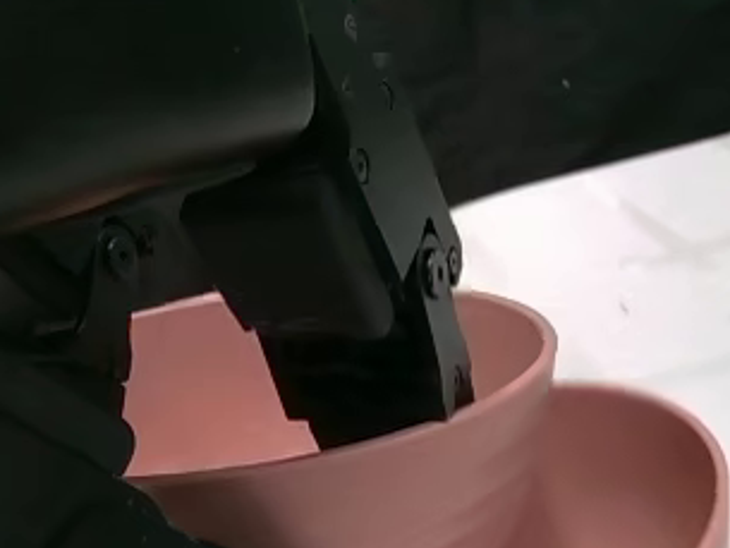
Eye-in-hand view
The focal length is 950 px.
- Tell me how far into the scene the spot at <561, 154> sits, measured from the camera. Round it.
- 0.76 m.
- Judging from the image, how far is the spot at <716, 532> from the spot at <396, 276>? Round it.
- 0.09 m.
- The spot at <396, 276> is how far from the camera? Round it.
- 0.13 m.
- I want to know how far the spot at <582, 72> is from the camera. Round it.
- 0.75 m.
- What's the camera's distance to the spot at <13, 195>? Round it.
- 0.07 m.
- How far back from the lens is the spot at <712, 379>? Round it.
- 0.37 m.
- Estimate how far from the lens the spot at <436, 362> is. Round it.
- 0.14 m.
- please estimate depth for the spot at <716, 532>
Round it.
- 0.17 m.
